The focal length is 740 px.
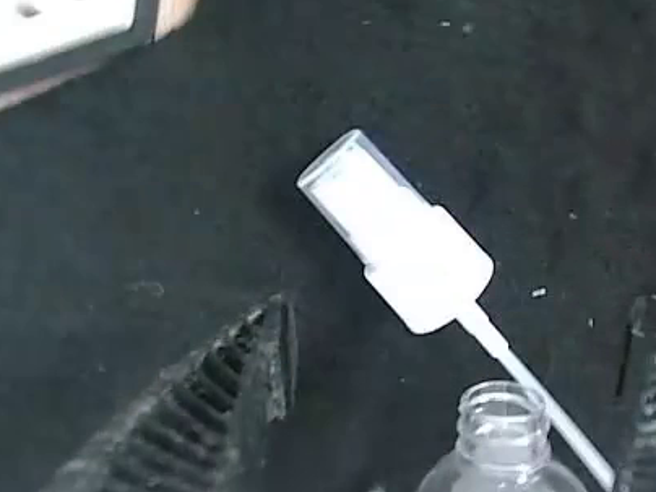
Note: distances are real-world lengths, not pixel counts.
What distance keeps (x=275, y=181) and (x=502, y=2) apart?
63 mm

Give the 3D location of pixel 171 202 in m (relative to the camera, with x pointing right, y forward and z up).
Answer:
(-0.033, 0.159, 0.009)

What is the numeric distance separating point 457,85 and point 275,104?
40mm

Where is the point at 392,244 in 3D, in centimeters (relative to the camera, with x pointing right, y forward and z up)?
(1.3, 15.2, 0.0)

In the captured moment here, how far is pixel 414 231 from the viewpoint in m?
0.152

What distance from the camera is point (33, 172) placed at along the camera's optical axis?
15.4cm

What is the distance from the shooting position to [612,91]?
16.6 cm

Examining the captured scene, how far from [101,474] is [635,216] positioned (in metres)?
0.134

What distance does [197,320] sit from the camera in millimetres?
166

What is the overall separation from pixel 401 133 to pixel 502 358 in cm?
6.0

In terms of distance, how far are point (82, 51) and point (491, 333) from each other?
10.9cm

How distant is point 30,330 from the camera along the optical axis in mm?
162

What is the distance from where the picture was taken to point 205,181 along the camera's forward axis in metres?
0.159

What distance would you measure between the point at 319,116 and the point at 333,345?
5.3 centimetres

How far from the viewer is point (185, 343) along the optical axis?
167mm

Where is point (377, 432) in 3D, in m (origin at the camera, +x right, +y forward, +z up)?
(0.012, 0.178, -0.045)

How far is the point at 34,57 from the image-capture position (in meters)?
0.145

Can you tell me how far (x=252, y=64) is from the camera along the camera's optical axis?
15.4 cm
